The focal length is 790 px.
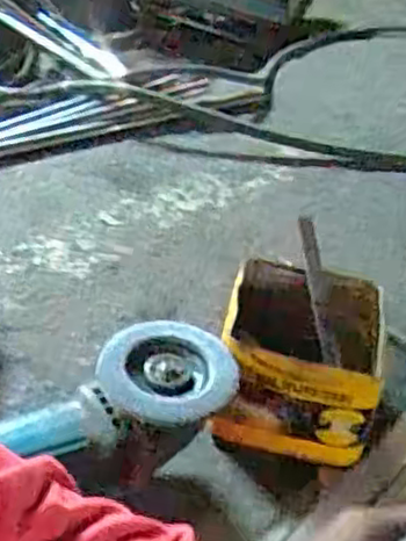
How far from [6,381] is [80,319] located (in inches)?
3.54

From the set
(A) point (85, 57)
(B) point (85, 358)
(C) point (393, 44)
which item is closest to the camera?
(B) point (85, 358)

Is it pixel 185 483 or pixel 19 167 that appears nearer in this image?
pixel 185 483

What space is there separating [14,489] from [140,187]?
565 mm

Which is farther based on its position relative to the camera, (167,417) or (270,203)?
(270,203)

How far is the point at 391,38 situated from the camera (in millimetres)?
1317

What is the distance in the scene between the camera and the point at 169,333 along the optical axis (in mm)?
545

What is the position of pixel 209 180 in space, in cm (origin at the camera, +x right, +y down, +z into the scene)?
(0.7, -10.1, 89.2)

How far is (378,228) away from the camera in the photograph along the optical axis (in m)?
0.844

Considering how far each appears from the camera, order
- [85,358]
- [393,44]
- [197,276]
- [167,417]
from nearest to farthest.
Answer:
[167,417] < [85,358] < [197,276] < [393,44]

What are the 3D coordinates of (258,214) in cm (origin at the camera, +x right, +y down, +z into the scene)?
(5.7, -5.9, 83.2)

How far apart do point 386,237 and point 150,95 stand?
35.4 cm

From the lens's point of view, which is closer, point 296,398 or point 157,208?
point 296,398

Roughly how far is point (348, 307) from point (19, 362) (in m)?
0.263

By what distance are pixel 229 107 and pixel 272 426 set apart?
56.1 centimetres

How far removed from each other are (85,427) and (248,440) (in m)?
0.131

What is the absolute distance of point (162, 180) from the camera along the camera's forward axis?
88.6 centimetres

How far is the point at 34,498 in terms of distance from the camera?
1.136 feet

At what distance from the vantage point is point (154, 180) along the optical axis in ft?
2.902

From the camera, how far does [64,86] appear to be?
101.9cm

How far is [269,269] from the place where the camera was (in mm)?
623

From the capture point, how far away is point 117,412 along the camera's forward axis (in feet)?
1.678

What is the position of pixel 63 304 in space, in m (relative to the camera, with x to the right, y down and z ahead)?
(-0.122, 0.030, 0.684)
